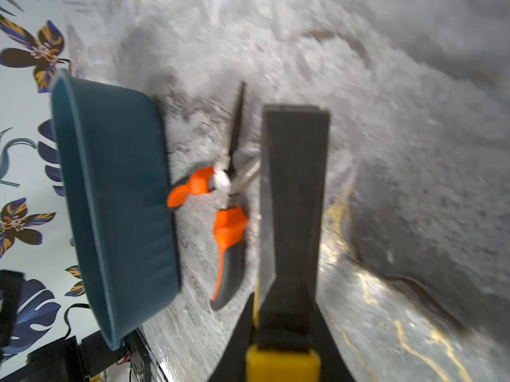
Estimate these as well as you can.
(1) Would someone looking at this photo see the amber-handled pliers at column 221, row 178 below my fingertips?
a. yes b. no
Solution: b. no
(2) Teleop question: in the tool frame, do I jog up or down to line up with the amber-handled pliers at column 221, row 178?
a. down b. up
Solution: b. up
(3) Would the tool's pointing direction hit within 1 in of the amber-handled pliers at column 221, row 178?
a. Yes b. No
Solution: b. No
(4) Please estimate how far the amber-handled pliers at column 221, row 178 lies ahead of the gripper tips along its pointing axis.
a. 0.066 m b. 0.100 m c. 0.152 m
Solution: a. 0.066 m
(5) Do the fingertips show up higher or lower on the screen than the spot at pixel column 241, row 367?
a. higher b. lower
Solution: a. higher
